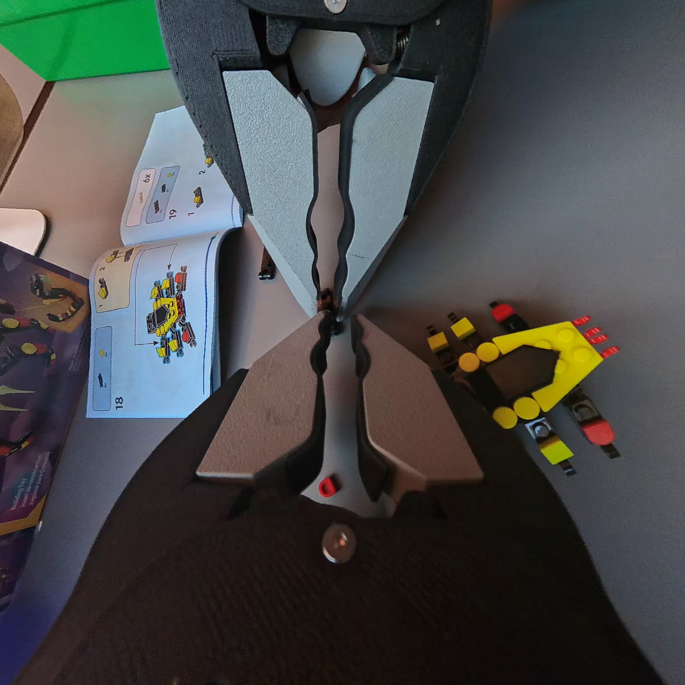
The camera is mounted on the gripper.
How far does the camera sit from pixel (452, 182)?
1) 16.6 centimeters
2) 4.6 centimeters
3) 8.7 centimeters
1)

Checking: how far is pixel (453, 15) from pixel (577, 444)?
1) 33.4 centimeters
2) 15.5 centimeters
2)

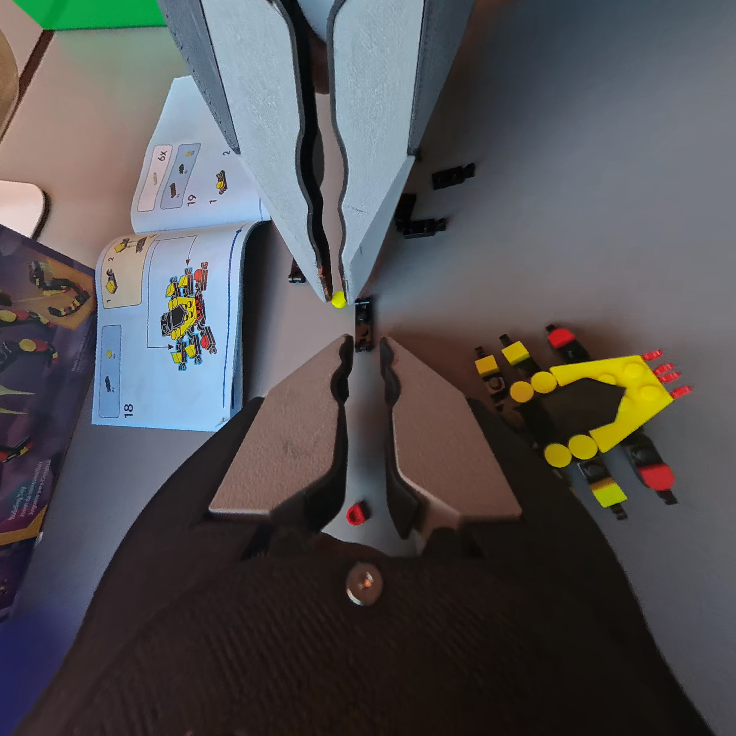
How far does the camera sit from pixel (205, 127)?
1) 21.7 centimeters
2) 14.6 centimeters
1)

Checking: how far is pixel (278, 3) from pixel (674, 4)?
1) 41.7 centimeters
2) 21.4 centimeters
2)

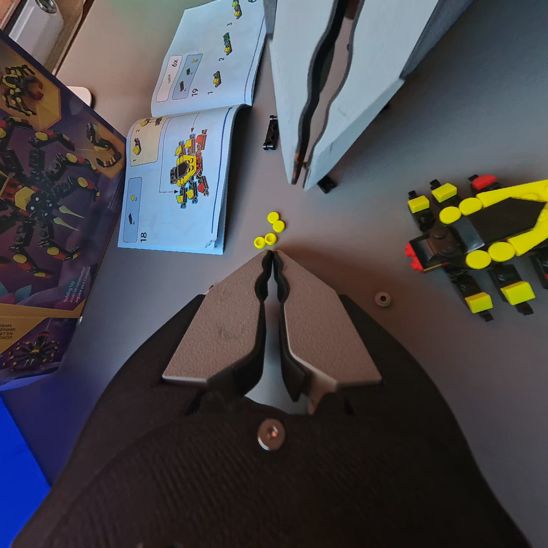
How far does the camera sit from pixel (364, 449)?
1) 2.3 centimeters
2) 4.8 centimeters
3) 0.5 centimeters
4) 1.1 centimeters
2)

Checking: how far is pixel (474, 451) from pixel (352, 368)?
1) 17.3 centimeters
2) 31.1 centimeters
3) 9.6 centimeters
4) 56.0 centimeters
3)

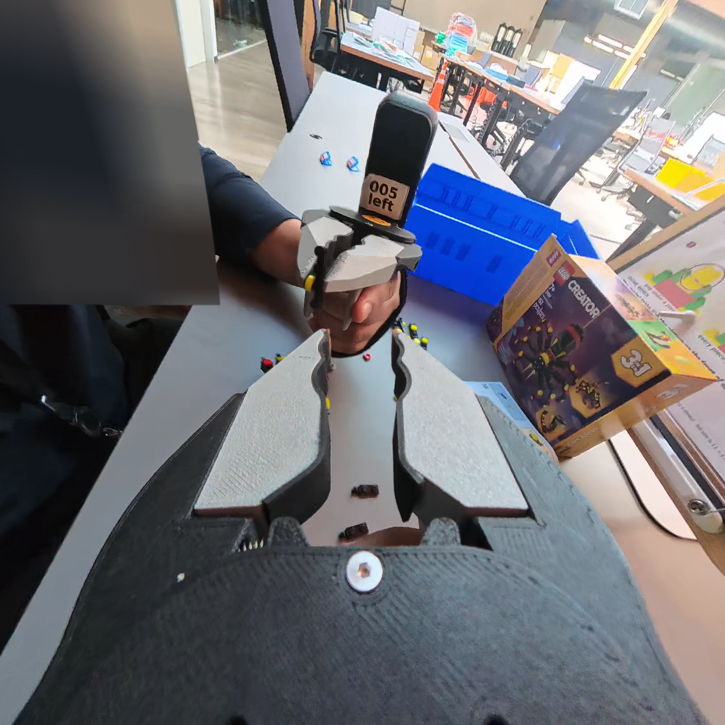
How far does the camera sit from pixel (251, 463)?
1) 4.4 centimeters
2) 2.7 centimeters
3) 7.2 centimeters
3)

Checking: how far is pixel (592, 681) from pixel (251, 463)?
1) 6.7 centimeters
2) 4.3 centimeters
1)

